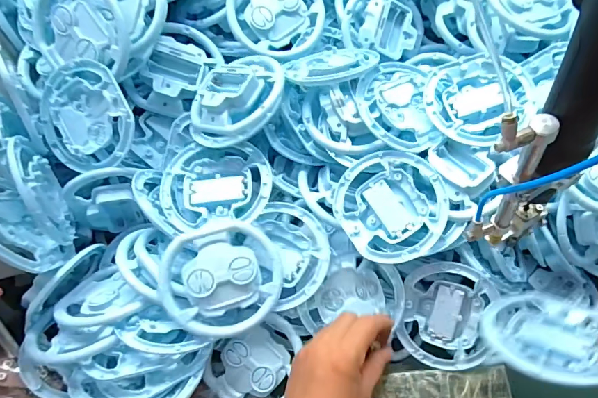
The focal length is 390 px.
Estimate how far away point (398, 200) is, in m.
0.363
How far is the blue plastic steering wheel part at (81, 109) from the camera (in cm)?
38.5
